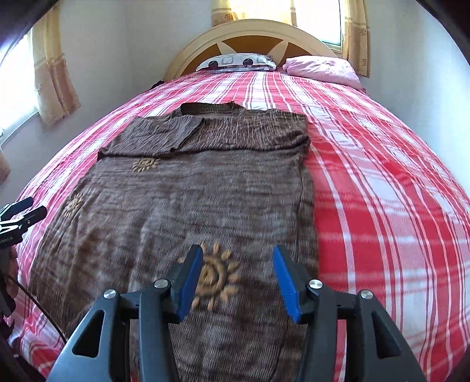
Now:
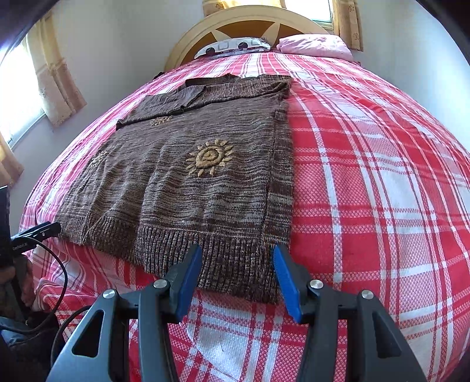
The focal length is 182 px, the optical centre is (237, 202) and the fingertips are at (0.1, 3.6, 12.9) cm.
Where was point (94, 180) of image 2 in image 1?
[67, 244]
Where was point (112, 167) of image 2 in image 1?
[85, 238]
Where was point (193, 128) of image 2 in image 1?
[184, 202]
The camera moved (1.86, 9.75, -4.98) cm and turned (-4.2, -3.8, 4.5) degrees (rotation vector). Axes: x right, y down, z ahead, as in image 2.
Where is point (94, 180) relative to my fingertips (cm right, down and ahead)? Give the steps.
In image 1: (67, 244)
Lens distortion: too large to triangulate
Depth by eye: about 22.5 cm
Right of the camera: about -23.2 cm
Down from the camera: about -3.5 cm
Offset = (right, down, depth) - fingertips = (-23.2, -3.5, 22.5) - (0.1, 3.6, 12.9) = (-23.3, -7.1, 9.6) cm
Would closing now pinch that exact spot? no
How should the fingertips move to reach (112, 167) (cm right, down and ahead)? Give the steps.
In image 1: (85, 238)
Lens distortion: too large to triangulate
Depth by eye: about 22.1 cm
Right of the camera: about -18.7 cm
Down from the camera: about -5.1 cm
Offset = (right, down, depth) - fingertips = (-18.7, -5.1, 22.1) - (0.1, 3.6, 12.9) = (-18.8, -8.7, 9.2) cm
Would closing now pinch that exact spot? no
